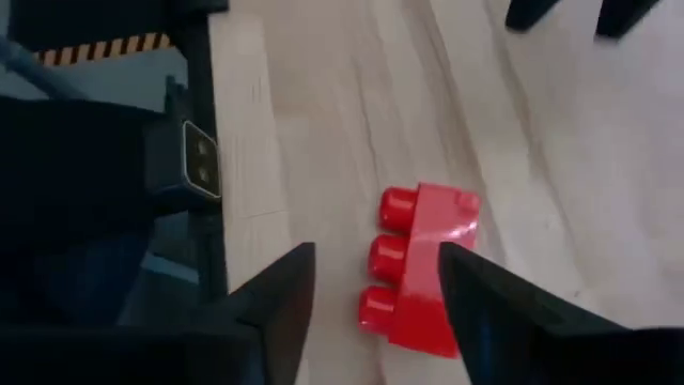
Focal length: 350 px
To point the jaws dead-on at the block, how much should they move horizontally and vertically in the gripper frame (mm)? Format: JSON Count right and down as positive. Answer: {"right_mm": 35, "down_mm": 54}
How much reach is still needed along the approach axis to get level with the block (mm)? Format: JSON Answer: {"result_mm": 77}
